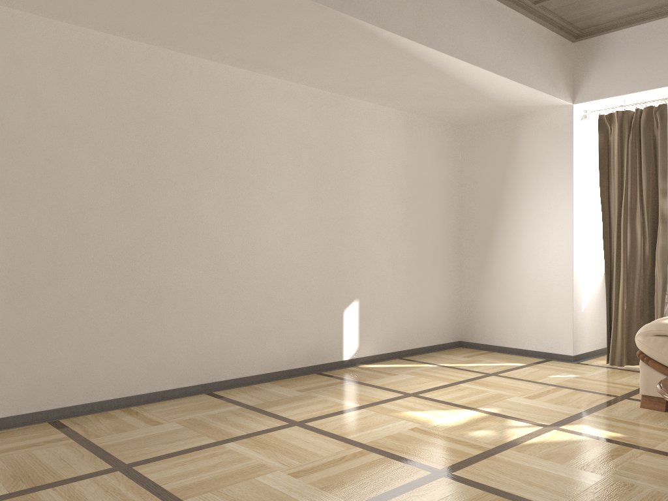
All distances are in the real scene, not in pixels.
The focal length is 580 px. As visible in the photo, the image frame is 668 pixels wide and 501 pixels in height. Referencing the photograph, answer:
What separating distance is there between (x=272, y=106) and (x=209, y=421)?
2347 mm

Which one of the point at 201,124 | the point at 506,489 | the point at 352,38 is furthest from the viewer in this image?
the point at 201,124

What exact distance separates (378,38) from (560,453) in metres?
2.57

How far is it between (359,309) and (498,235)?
1.69 meters

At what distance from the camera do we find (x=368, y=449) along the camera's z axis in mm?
2833

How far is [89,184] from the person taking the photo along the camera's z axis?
3464 mm

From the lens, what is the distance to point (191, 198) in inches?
155

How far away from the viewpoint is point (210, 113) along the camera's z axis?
4027 millimetres

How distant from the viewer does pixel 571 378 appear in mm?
4498

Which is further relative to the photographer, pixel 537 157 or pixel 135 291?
pixel 537 157

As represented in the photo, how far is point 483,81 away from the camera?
4.49 m

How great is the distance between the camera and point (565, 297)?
17.1 feet

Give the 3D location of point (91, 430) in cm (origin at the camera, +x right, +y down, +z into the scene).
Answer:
(-131, 97, 312)

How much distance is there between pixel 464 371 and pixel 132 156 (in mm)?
3024

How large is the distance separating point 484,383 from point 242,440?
206cm

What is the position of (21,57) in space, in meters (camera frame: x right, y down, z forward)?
(-1.74, -1.07, 3.21)

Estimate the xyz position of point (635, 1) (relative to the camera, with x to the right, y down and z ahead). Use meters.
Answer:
(2.31, -1.91, 4.43)

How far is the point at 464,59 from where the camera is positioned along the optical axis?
13.2 ft

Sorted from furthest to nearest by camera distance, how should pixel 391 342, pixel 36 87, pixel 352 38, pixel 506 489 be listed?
pixel 391 342 → pixel 352 38 → pixel 36 87 → pixel 506 489

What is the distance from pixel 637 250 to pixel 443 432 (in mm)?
2816

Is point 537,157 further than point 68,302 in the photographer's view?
Yes

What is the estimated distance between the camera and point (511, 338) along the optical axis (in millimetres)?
5596

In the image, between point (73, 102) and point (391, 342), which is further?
point (391, 342)
